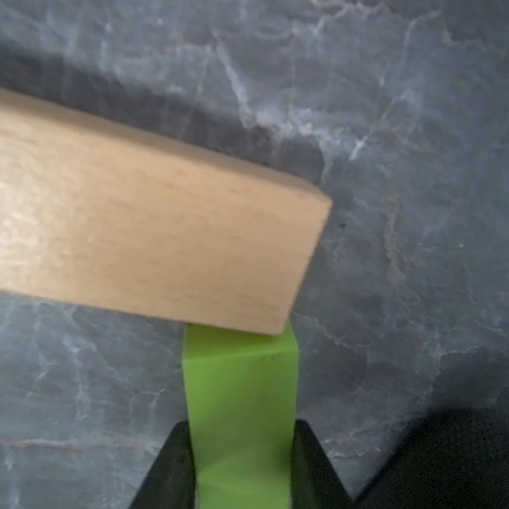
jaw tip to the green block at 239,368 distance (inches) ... 1.3
